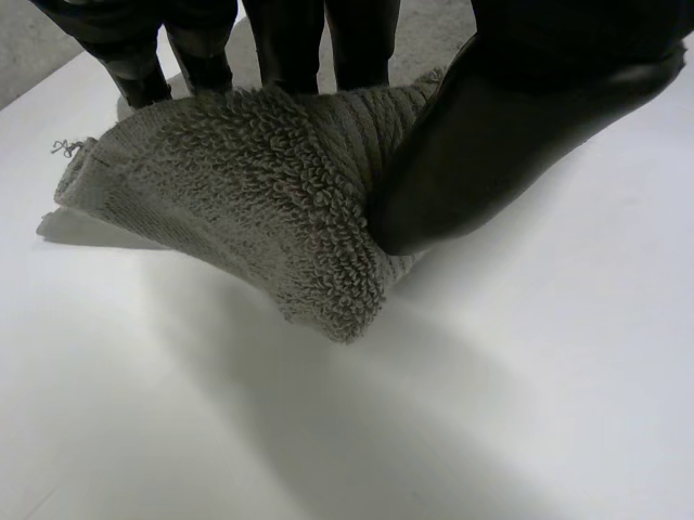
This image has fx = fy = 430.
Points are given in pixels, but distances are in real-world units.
How far does point (x=604, y=342) sit from point (x=138, y=353)? Roughly is fine.
around 26 centimetres
Does the camera see point (x=645, y=390) from a shorter distance than point (x=138, y=353)? (Y/N)
Y
What's the depth to point (x=16, y=451)? Roughly is fine.
around 25 centimetres
